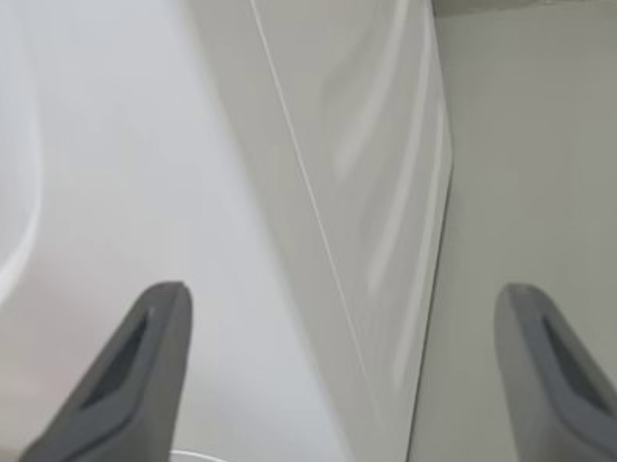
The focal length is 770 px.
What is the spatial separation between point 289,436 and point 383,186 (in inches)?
6.27

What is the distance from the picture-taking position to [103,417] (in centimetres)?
7.6

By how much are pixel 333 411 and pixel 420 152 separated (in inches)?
10.28

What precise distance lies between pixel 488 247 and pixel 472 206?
0.055 meters

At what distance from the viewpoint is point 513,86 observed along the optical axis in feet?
2.747

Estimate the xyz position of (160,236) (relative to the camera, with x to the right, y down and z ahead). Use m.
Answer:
(-0.062, 0.003, 0.318)

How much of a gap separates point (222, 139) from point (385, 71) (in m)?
0.231

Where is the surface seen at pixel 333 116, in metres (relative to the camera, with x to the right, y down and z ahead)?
(0.012, -0.057, 0.382)

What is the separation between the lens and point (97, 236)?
1.074 ft

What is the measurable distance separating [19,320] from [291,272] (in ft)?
0.497

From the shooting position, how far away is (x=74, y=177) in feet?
1.001

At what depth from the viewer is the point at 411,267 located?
552mm

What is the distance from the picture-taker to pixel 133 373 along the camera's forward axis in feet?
0.271

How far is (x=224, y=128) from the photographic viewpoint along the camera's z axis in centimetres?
27.3

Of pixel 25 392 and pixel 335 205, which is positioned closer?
pixel 335 205

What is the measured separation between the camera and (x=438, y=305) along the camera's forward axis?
0.632 metres

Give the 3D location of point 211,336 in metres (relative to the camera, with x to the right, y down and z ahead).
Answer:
(-0.046, 0.049, 0.361)

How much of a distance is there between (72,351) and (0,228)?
0.078m

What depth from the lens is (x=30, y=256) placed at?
348mm
